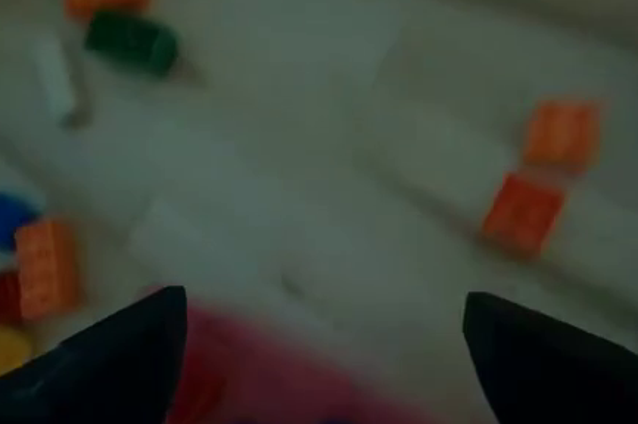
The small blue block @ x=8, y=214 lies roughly 32 centimetres from the fingertips.
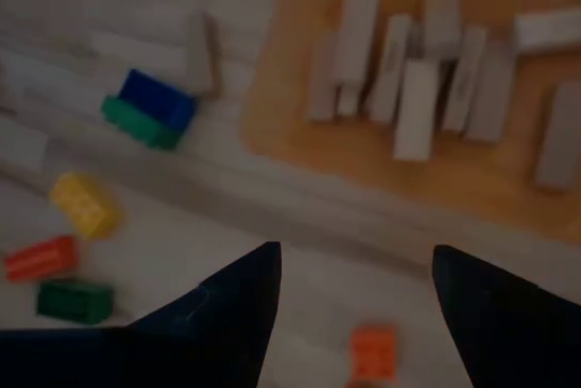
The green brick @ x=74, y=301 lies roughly 33 centimetres from the fingertips.
